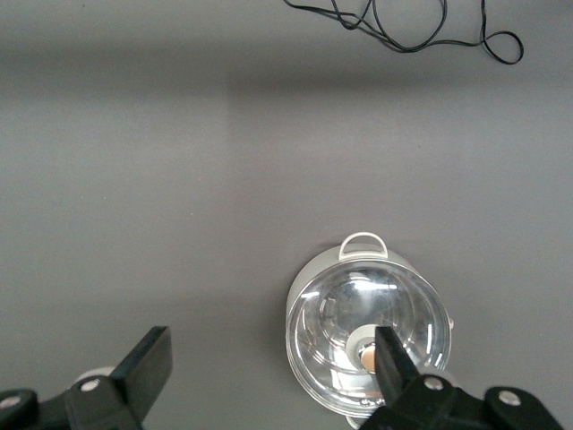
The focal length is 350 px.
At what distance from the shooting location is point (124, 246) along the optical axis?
638mm

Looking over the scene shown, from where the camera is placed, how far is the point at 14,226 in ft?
2.105

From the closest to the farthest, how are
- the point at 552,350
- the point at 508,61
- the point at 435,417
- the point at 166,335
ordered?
the point at 435,417 → the point at 166,335 → the point at 508,61 → the point at 552,350

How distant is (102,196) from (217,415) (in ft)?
1.527

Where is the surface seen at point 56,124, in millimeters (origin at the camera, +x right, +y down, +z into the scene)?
(-422, -168, 624)

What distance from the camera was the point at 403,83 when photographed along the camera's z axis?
23.59 inches

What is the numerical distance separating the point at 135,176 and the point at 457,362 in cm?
68.2

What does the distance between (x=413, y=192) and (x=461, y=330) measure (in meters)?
0.270

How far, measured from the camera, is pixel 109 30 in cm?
60.8

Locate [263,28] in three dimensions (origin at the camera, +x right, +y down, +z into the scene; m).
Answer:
(-0.044, -0.327, 0.599)

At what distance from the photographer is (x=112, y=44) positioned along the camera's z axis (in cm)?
60.9

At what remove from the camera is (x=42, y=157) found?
0.629m

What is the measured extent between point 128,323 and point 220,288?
19.0 cm

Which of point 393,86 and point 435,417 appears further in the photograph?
point 393,86

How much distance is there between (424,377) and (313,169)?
0.523m

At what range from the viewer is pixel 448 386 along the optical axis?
10.4cm

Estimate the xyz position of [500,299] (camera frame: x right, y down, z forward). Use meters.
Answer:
(0.384, 0.151, 0.624)

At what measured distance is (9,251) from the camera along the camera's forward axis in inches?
25.42

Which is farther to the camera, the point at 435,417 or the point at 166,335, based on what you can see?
the point at 166,335

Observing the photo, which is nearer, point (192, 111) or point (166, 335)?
point (166, 335)

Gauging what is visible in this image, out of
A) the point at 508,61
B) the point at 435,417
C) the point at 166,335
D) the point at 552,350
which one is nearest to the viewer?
the point at 435,417

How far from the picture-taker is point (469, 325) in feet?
2.066

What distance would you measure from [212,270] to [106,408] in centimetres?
55.0
